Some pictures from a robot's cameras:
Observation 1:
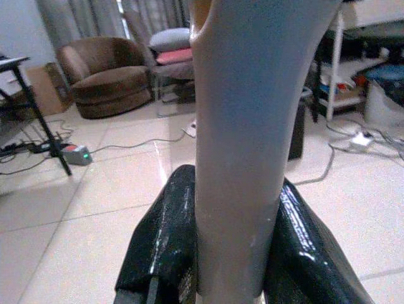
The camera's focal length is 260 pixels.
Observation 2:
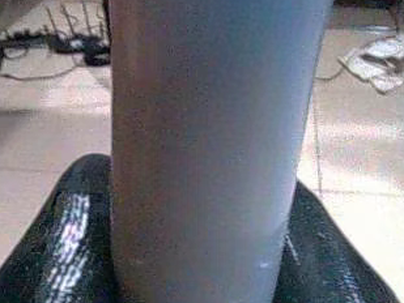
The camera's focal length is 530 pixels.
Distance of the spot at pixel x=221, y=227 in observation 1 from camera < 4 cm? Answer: no
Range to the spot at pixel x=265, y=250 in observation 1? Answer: about 6.4 cm
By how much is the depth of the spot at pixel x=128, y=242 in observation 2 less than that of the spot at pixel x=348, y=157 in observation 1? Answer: 108.1 cm
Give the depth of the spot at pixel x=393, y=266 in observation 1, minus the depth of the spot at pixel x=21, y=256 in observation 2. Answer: 67.9 cm
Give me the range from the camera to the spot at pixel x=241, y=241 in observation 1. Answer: about 6.0 cm
